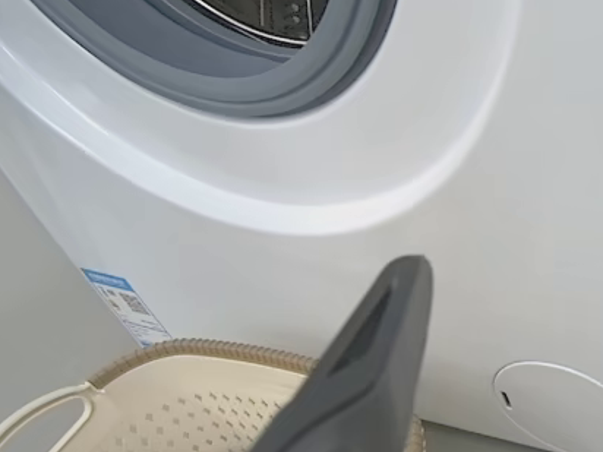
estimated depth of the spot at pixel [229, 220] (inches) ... 20.1
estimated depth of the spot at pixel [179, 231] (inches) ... 22.1
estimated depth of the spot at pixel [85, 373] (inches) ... 31.1
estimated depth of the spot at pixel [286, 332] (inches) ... 22.6
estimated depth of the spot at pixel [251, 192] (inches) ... 19.7
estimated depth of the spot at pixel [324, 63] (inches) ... 15.0
